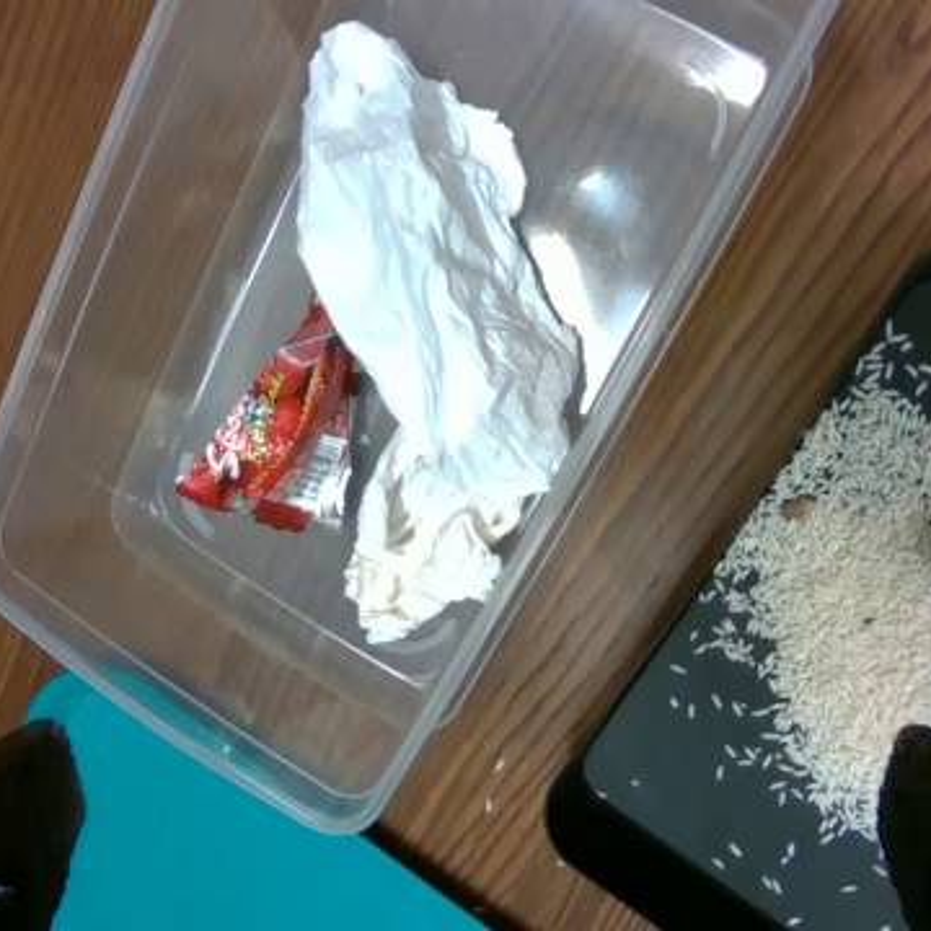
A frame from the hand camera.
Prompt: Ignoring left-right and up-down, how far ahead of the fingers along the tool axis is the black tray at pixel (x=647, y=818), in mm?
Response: 186 millimeters

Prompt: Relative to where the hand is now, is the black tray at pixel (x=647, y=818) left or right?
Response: right

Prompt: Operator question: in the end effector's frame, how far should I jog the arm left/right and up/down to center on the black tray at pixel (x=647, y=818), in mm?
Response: right 71 millimeters / down 211 millimeters

